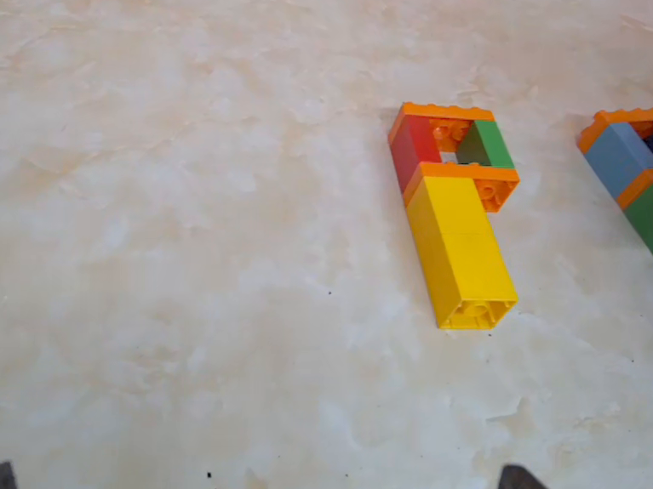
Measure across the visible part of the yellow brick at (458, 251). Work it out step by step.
True size ≈ 4.2 cm
Endpoints: (421, 263), (495, 241)
Size in pixels = √((495 − 421)² + (263 − 241)²) = 77 px
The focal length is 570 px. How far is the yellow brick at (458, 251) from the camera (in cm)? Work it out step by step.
Distance from the camera = focal length × true size / size in pixels = 570 × 4.2 / 77 = 31.1 cm
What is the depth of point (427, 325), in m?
0.317
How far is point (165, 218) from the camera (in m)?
0.334
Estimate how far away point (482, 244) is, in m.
0.315
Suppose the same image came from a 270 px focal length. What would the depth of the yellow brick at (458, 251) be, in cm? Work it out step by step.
Distance from the camera = focal length × true size / size in pixels = 270 × 4.2 / 77 = 14.7 cm
